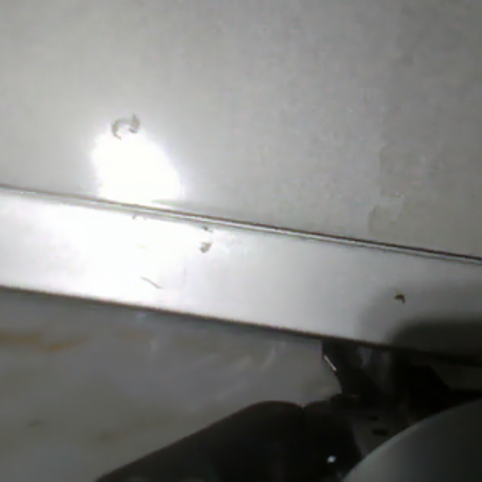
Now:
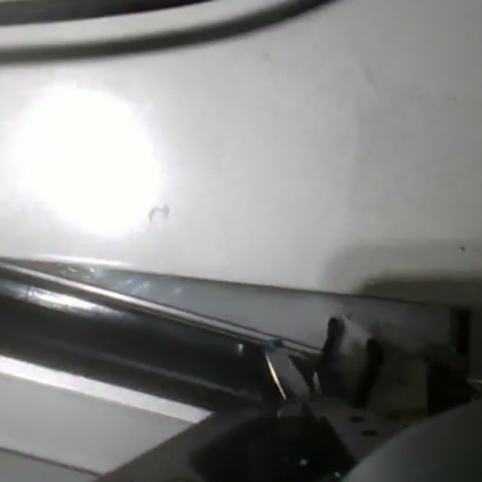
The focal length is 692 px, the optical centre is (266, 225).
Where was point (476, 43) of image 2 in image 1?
out of view
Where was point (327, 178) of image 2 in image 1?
[356, 85]
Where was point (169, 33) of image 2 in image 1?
out of view
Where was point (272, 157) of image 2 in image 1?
[281, 53]
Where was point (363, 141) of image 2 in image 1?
[406, 37]
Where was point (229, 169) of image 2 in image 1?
[223, 68]
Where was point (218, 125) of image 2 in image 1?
[211, 8]
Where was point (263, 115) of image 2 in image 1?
out of view
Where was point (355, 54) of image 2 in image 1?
out of view
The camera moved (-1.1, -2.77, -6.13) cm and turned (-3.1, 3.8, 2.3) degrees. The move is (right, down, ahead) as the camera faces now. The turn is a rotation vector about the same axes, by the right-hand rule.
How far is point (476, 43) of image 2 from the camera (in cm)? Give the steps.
In image 1: out of view, so can't triangulate
Estimated depth ≈ 23.0 cm
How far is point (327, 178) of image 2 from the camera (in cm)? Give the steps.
In image 1: (356, 85)
Lens distortion: small
With the camera's turn undone = (356, 85) rotated by (3.1, -3.8, -2.3) degrees = (304, 44)
Disparity in y = 44 - 178 = -134 px
Pixels from centre = 44 - 225 = -181 px
Depth = (focal length × move down - pixels from centre × move ahead) / disparity = (692 × (-2.77) - (-181) × (-6.13)) / (-134) = (-1916.84 - 1109.53) / (-134) = -3026.37 / (-134) = 22.6 cm
